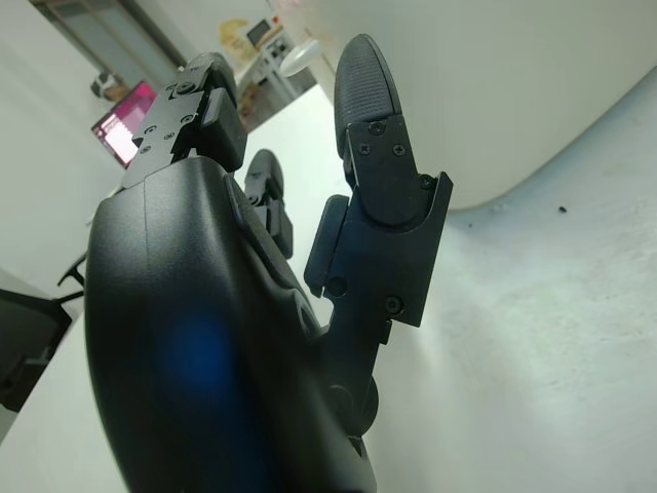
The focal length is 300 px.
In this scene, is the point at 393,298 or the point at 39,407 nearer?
the point at 393,298

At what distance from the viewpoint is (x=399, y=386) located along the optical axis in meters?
0.14

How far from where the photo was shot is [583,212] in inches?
5.56

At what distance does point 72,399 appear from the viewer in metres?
0.36

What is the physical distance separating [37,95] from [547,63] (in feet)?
9.48

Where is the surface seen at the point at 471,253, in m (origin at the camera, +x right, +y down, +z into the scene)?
(0.081, 0.008, 0.163)

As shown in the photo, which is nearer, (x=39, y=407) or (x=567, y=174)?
(x=567, y=174)

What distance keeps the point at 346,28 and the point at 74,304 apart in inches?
76.14

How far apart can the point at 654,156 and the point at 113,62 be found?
336.0cm

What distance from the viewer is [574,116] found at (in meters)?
0.15

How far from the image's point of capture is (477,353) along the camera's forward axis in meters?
0.13

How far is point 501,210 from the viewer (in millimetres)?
169

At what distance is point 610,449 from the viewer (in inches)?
3.56

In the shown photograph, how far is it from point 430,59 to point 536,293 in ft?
0.36

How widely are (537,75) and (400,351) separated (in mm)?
147

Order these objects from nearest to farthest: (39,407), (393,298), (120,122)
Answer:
(393,298), (39,407), (120,122)

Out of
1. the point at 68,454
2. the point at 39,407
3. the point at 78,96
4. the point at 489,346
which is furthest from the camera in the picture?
the point at 78,96

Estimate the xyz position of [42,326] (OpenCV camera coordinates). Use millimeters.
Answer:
(-1125, 354, 1216)

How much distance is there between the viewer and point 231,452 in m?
0.05

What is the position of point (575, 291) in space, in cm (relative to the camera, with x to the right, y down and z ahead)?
(10.4, 2.1, 12.4)

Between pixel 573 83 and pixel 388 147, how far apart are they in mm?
136

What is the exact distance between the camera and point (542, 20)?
0.13m

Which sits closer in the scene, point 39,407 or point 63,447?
point 63,447
